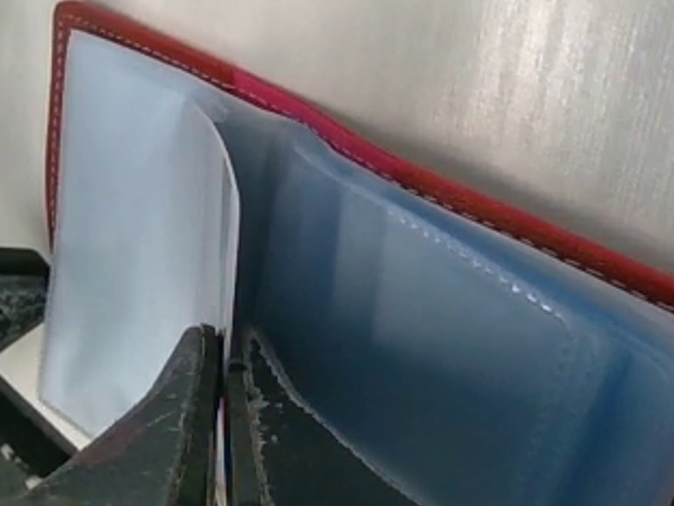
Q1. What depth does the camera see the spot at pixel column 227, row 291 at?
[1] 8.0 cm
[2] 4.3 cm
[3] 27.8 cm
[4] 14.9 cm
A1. [4]

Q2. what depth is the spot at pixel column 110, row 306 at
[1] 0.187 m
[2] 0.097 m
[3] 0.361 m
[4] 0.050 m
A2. [1]

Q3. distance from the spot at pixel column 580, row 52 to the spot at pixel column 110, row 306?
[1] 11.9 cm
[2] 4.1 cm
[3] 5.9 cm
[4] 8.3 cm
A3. [1]

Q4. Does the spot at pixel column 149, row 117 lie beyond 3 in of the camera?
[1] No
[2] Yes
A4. [2]

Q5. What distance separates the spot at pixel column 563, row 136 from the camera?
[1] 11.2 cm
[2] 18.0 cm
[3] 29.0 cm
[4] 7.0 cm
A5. [1]

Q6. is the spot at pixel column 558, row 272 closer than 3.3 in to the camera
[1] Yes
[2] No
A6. [2]

